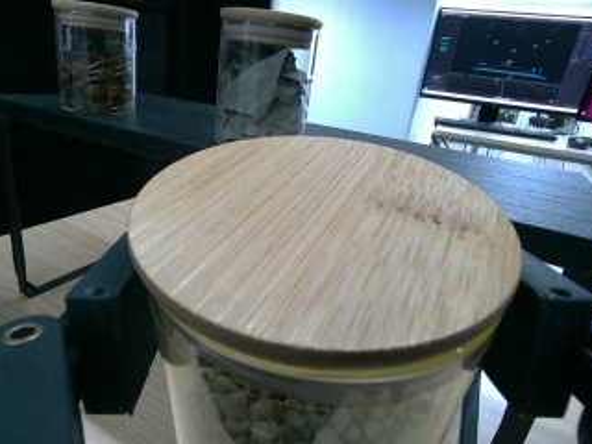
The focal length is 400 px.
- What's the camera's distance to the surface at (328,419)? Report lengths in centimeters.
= 5.8
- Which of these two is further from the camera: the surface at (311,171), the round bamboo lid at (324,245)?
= surface at (311,171)
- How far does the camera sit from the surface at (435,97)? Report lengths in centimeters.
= 179.4
